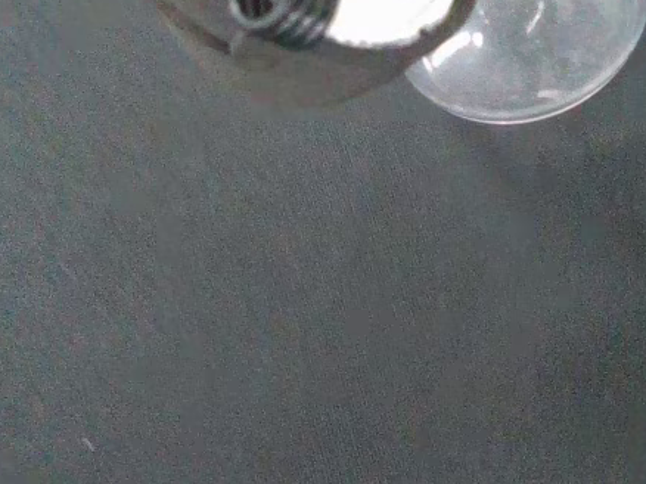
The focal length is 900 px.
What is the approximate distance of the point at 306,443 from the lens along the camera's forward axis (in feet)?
0.539

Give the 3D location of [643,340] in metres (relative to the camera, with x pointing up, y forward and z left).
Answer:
(-0.018, 0.168, -0.060)

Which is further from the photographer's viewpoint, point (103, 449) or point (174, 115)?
point (174, 115)

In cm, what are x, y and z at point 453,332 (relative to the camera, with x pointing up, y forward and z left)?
(-1.7, 17.1, -2.5)

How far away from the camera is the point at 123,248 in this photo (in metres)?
0.182

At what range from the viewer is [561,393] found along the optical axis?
16.5cm

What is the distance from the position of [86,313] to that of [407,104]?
78 millimetres

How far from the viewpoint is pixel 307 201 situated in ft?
0.602

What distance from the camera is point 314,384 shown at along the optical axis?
0.553 feet

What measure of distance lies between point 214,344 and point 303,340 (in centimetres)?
1.7

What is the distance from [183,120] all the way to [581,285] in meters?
0.089

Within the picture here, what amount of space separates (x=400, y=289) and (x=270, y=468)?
1.66 inches

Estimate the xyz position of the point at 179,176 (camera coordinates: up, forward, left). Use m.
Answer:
(0.013, 0.188, 0.030)

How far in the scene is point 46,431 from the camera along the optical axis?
0.552 ft

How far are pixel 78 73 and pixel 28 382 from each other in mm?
69

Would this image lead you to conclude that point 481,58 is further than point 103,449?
Yes

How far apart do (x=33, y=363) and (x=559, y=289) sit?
10.2 centimetres

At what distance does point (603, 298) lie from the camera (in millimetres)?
171

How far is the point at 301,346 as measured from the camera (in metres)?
0.172

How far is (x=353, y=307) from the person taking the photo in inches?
6.84
